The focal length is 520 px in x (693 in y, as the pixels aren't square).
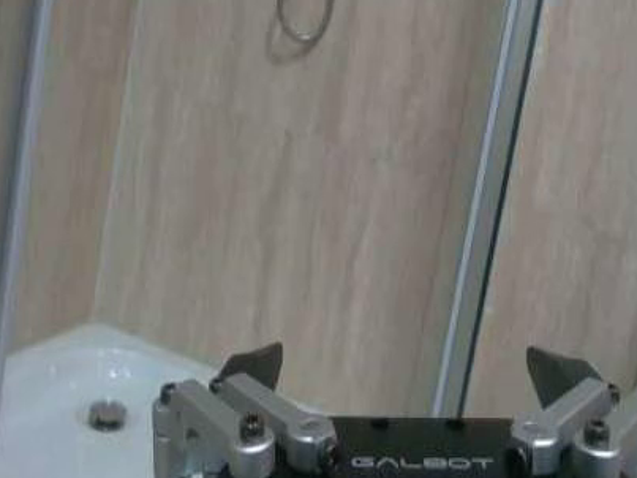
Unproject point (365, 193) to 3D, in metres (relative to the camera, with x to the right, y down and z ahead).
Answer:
(0.114, -0.082, 1.203)

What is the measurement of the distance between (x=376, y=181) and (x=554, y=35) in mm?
472

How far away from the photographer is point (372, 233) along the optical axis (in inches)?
47.46

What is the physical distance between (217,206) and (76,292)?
36.2cm

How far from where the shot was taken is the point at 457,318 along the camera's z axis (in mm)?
744

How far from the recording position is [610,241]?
3.572 ft

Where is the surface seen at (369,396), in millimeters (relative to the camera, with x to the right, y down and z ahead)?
(124, 276, 1234)

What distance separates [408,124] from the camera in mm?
1170

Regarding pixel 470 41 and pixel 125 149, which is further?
pixel 125 149

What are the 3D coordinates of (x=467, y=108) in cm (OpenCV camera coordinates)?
(32.5, -21.4, 108.1)

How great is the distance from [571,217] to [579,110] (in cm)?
18.3

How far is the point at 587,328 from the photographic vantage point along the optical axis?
43.87 inches

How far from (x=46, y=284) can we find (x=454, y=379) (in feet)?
3.01

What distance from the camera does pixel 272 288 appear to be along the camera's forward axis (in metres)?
1.27

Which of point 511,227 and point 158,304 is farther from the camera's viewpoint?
point 158,304

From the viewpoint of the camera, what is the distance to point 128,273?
134.8 centimetres

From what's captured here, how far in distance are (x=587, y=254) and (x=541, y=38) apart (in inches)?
14.86

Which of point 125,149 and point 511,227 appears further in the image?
point 125,149

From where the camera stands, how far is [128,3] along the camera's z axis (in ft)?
4.17

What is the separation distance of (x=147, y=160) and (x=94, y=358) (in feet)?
1.20

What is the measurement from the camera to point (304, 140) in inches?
48.35
